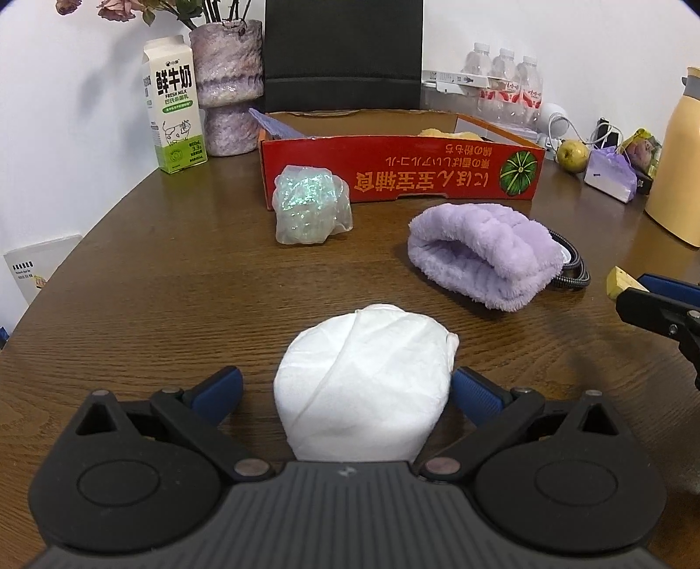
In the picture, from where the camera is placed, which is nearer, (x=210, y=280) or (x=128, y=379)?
(x=128, y=379)

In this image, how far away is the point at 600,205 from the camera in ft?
1.258

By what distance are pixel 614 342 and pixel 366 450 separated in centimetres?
18.8

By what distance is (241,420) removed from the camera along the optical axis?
13.8 centimetres

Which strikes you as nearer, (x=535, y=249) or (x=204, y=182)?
(x=535, y=249)

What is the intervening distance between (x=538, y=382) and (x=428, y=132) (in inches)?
14.50

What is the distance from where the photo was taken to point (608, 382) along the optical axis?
0.145 meters

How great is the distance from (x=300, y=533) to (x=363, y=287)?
0.180 m

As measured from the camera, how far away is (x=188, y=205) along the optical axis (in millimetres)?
333

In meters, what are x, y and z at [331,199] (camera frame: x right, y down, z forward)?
(-0.012, -0.066, 0.228)

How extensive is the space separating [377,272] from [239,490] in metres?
0.189

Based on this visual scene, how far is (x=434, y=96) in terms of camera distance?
1.545ft

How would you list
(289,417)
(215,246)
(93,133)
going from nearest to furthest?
1. (289,417)
2. (215,246)
3. (93,133)

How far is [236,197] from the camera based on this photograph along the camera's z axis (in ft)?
1.129

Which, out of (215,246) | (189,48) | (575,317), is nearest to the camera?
(575,317)

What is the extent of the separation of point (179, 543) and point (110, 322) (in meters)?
0.207

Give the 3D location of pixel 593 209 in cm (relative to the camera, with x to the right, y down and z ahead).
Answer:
(35.8, -12.0, 36.6)

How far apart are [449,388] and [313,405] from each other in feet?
0.208

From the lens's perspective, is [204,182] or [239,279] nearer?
[239,279]

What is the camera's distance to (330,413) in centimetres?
12.6

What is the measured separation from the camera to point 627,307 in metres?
0.121

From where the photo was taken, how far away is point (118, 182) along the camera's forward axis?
58.2 cm

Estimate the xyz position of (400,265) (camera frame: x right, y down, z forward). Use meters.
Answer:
(0.038, -0.019, 0.234)
